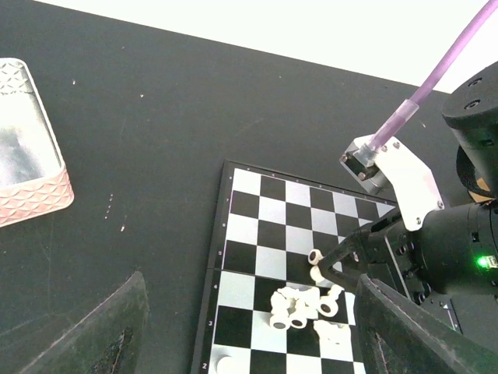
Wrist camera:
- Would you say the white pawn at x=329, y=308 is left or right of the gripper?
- Looks like right.
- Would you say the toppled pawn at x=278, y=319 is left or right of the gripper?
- Looks like right.
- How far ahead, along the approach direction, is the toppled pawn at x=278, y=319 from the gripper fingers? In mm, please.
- 112 millimeters from the fingertips.
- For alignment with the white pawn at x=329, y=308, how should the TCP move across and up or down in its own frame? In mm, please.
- The gripper should go 70 millimeters right and 147 millimeters down.
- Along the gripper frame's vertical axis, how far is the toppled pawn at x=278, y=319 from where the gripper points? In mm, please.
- Move the gripper 139 millimeters down.
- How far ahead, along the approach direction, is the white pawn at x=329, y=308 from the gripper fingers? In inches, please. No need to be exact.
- 5 inches or so.
